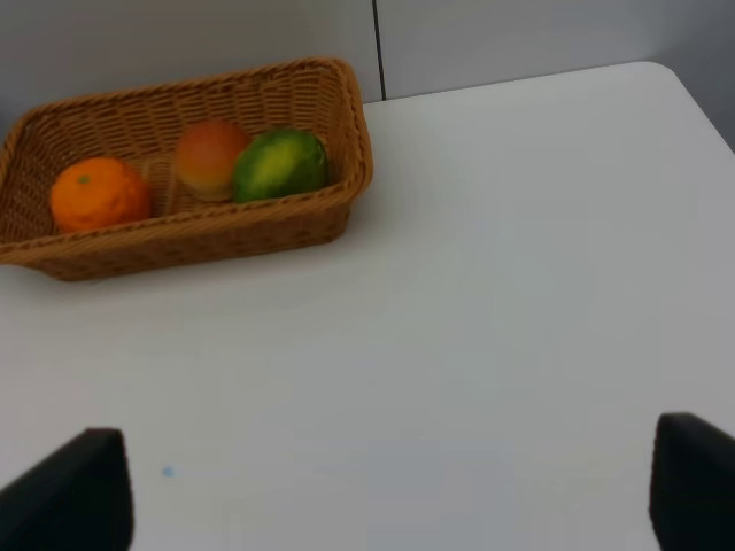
- sideways offset the fruit at x=100, y=192 vs gripper
- Left by 19.6 centimetres.
- How far forward is the fruit at x=100, y=192, measured from the fingertips along where the gripper points?
- Approx. 39.5 centimetres.
